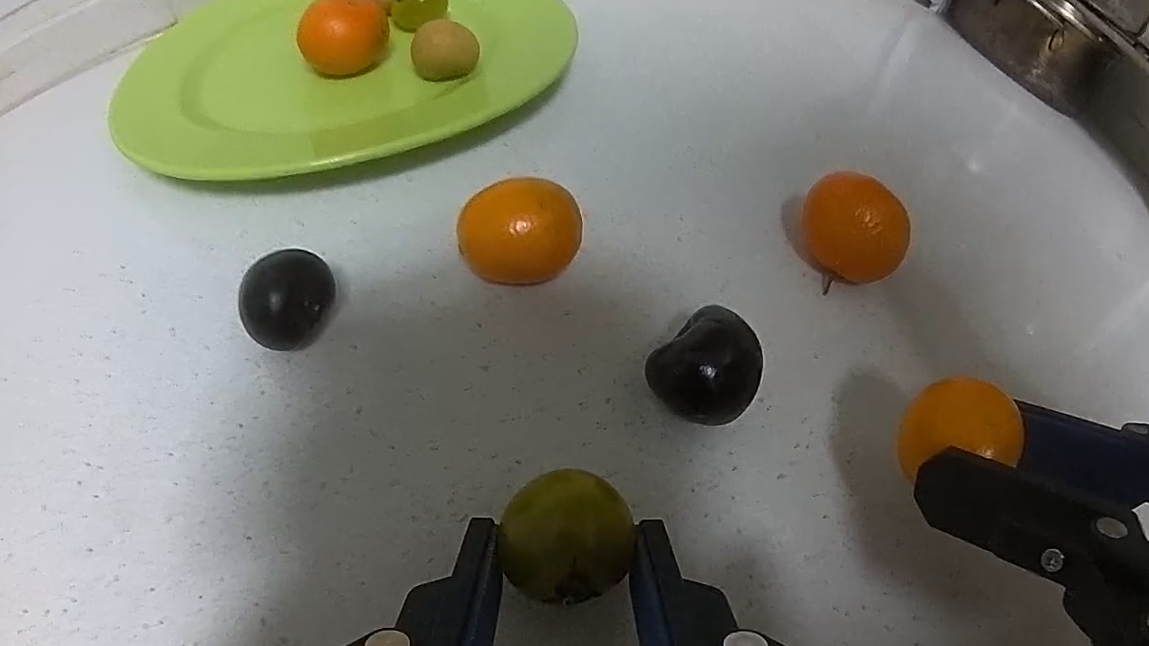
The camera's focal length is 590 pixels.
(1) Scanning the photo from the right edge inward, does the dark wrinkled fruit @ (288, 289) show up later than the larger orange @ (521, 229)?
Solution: yes
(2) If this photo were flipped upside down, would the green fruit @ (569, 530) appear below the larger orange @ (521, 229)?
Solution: no
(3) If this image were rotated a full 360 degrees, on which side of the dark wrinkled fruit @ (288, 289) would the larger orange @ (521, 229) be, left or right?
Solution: right
